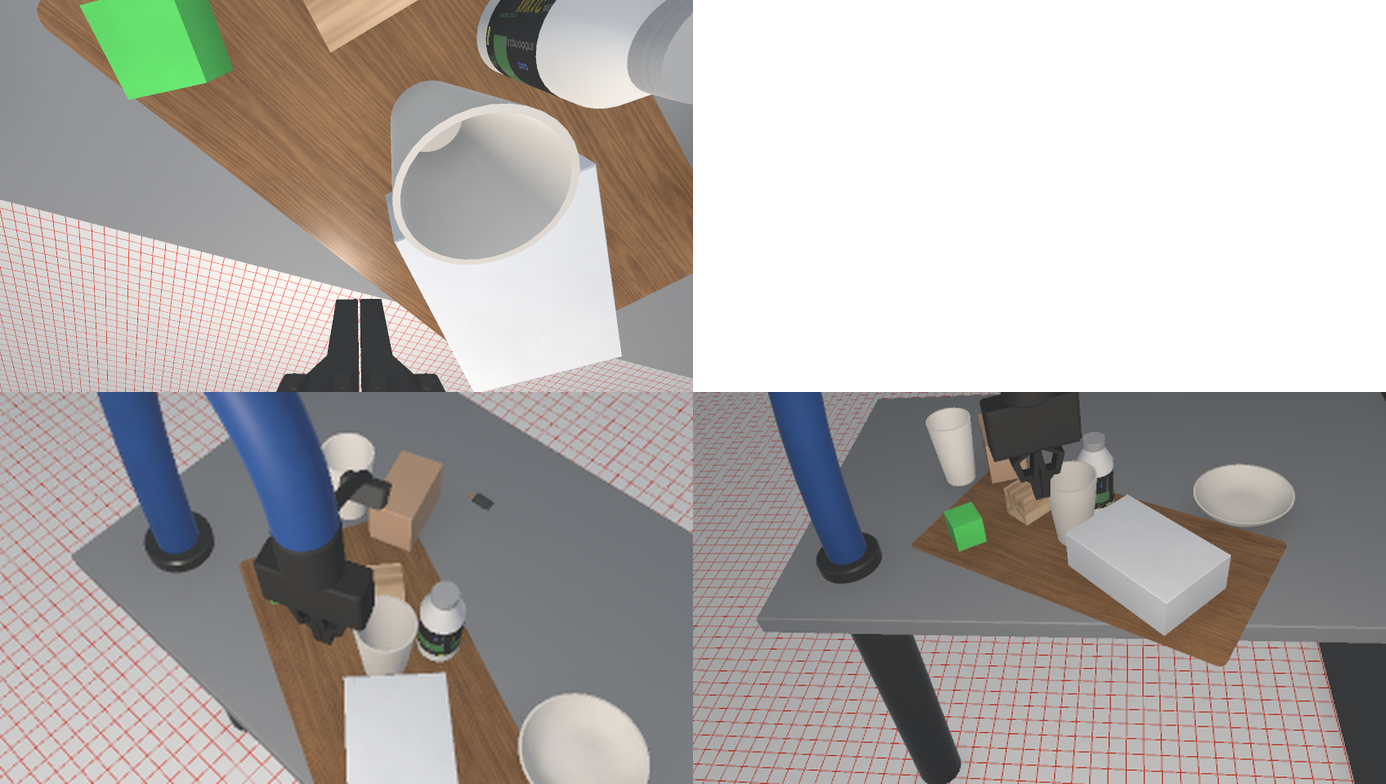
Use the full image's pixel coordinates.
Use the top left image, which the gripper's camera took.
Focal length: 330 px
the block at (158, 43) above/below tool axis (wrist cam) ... 9.5 cm up.
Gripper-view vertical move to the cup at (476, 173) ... Up.
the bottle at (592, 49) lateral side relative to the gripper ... Right.
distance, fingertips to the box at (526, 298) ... 14.0 cm.
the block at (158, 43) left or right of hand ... Left.
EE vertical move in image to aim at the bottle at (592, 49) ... Up.
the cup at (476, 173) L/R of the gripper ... Right.
